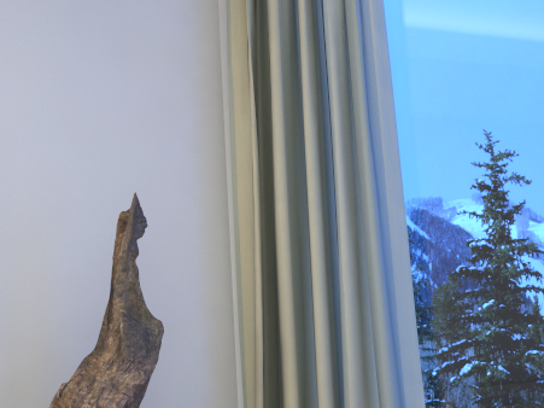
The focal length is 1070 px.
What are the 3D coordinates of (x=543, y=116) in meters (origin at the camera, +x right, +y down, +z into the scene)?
(0.58, -0.19, 2.25)

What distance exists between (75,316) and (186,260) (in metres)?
0.27

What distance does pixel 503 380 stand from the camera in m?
2.22

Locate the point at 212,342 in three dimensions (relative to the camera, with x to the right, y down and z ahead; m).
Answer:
(-0.13, 0.30, 2.35)

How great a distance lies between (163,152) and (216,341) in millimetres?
427

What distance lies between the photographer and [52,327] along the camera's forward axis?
2221 millimetres

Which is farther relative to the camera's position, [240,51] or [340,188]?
[240,51]

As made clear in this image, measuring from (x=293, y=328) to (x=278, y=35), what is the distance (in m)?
0.63

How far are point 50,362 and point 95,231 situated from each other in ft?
0.93

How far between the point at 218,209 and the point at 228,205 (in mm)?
24

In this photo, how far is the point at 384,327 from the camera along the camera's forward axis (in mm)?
2165

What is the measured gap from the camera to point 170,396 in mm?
2293

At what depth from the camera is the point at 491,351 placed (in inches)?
88.0

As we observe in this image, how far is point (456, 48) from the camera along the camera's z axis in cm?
234

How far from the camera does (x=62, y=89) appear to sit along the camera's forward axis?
7.57 ft

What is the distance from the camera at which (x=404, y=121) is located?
2363 mm

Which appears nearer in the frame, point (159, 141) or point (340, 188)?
point (340, 188)

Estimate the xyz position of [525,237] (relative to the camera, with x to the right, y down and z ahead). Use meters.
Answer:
(0.54, 0.07, 2.24)

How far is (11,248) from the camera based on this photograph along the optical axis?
7.27ft

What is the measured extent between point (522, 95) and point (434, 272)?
427 millimetres
